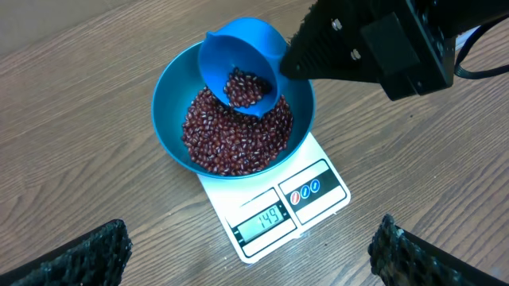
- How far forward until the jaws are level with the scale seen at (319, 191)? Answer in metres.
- Approx. 0.186 metres.
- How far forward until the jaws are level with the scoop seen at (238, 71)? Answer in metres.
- Approx. 0.202 metres.
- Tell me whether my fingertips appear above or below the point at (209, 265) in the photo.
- The fingertips appear above the point at (209, 265) in the photo.
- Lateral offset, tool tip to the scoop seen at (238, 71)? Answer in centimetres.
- 1.8 centimetres to the left, approximately.
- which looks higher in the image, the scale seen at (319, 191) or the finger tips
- The scale seen at (319, 191) is higher in the image.
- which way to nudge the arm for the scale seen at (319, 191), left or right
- Right.
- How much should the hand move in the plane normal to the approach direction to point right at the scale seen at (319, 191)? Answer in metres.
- Move 0.078 metres to the right and 0.118 metres down.
